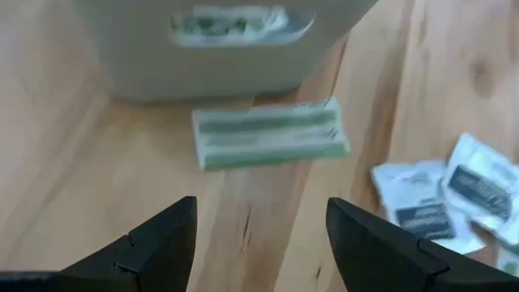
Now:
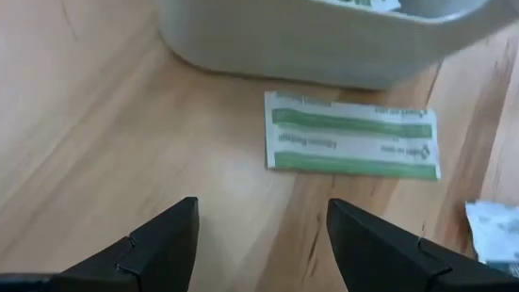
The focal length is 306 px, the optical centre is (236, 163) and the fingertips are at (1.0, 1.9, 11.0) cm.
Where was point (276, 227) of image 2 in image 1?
[214, 213]
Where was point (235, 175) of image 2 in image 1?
[175, 178]
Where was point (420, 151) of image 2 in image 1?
[329, 133]
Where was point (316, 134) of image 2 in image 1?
[238, 135]
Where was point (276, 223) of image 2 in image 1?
[213, 210]
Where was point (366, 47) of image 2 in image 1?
[254, 64]
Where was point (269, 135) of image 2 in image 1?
[199, 143]
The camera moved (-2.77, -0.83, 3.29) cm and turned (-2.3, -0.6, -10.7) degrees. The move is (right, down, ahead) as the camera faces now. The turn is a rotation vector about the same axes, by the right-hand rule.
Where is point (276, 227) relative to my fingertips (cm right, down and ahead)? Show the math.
Match in image 1: (214, 213)
Lens distortion: small
Corrected for the turn = (214, 213) rotated by (2.3, 0.6, 10.7) degrees = (210, 196)
Shift in x = 210 - 276 = -66 px
Pixels from centre = 210 - 236 = -26 px
Depth = (focal length * move right - pixels from centre * move ahead) / shift = (306 * (-2.77) - (-26) * 3.29) / (-66) = (-847.62 - (-85.54)) / (-66) = -762.08 / (-66) = 11.5 cm
Right of the camera = (x - centre x) * depth / focal length = (276 - 236) * 11.5 / 306 = 1.5 cm
Down from the camera = (y - centre y) * depth / focal length = (227 - 163) * 11.5 / 306 = 2.4 cm
From the fingertips = (right, down, depth) - fingertips = (1.5, 2.4, 11.5) - (1.0, 1.9, 11.0) = (0.5, 0.5, 0.5) cm
Is that point where the fingertips would close? yes
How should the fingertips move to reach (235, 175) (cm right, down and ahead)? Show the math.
Match in image 1: (175, 178)
Lens distortion: small
Corrected for the turn = (175, 178) rotated by (2.3, 0.6, 10.7) degrees = (178, 155)
Shift in x = 178 - 235 = -57 px
Pixels from centre = 178 - 236 = -58 px
Depth = (focal length * move right - pixels from centre * move ahead) / shift = (306 * (-2.77) - (-58) * 3.29) / (-57) = (-847.62 - (-190.82)) / (-57) = -656.8 / (-57) = 11.5 cm
Right of the camera = (x - centre x) * depth / focal length = (235 - 236) * 11.5 / 306 = 0.0 cm
Down from the camera = (y - centre y) * depth / focal length = (175 - 163) * 11.5 / 306 = 0.5 cm
From the fingertips = (right, down, depth) - fingertips = (0.0, 0.5, 11.5) - (1.0, 1.9, 11.0) = (-1.0, -1.4, 0.5) cm
Is that point where the fingertips would close? maybe
